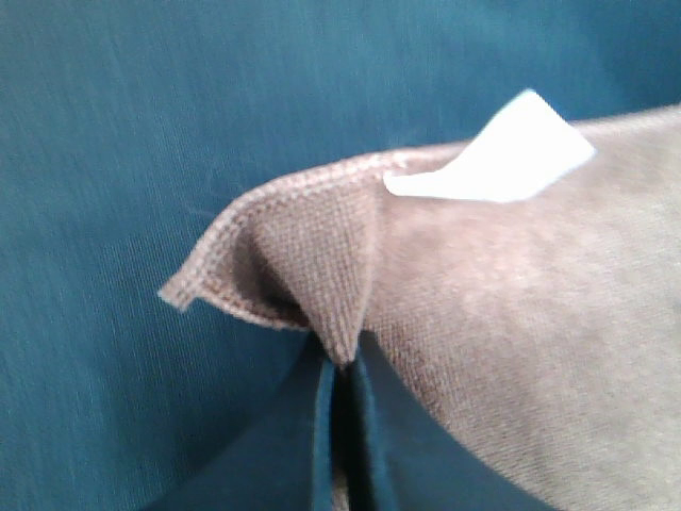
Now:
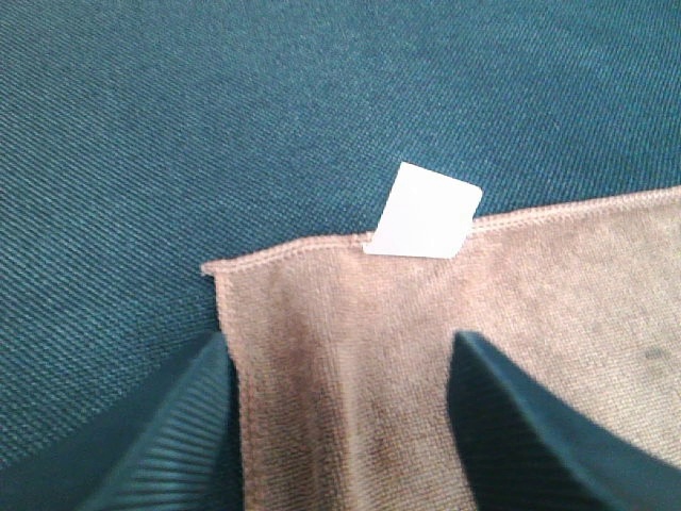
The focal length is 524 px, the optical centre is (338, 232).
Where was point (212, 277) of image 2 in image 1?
moved
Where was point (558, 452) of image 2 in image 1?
on the gripper
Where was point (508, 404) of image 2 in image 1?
on the gripper
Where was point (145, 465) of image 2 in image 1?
on the gripper
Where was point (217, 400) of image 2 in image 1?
on the gripper
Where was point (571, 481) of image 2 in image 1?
on the gripper
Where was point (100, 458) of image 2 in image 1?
on the gripper
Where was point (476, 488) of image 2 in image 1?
on the gripper
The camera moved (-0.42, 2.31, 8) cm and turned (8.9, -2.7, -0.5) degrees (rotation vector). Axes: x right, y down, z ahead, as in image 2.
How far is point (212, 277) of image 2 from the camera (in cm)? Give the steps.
Same point in image 1: it moved, so can't triangulate
Estimated depth ≈ 16.7 cm
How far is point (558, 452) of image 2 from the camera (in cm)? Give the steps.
Same point in image 1: it moves with the camera, so can't triangulate
Estimated depth ≈ 7.2 cm
